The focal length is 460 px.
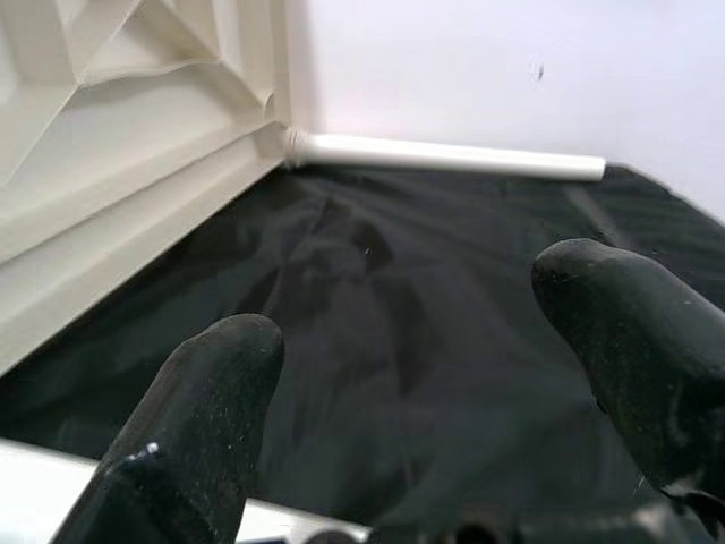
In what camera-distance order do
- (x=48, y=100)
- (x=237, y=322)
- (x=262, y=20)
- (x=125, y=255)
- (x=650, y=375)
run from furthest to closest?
(x=262, y=20) > (x=125, y=255) > (x=48, y=100) > (x=237, y=322) > (x=650, y=375)

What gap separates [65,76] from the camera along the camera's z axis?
0.710ft

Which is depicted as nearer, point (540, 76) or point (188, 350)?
point (188, 350)

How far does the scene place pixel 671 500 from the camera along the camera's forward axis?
6.6 centimetres

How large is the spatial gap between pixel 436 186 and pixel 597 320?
0.436 meters

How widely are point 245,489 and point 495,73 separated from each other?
1.707 feet

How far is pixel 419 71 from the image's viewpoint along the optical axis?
50.7cm

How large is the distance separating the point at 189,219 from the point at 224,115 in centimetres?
12.6

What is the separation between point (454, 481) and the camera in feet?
0.528

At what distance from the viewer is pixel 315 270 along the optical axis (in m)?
0.304

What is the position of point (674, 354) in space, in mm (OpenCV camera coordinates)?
(41, 12, 61)

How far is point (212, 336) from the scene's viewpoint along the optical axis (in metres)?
0.083

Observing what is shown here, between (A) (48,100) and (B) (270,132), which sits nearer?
(A) (48,100)

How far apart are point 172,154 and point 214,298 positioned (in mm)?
151

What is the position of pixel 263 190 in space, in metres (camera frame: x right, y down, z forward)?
(-0.099, -0.074, 0.452)

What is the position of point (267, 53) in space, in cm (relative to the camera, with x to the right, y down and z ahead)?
(-9.6, -21.3, 45.8)

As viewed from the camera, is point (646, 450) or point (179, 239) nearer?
point (646, 450)

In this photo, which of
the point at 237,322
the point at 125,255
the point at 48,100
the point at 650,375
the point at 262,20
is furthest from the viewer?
the point at 262,20

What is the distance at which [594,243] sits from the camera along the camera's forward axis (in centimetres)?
9.0

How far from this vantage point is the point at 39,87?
21.2 cm

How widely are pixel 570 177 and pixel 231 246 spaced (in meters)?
0.406

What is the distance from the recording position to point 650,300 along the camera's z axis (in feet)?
0.223

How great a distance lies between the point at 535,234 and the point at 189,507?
15.81 inches
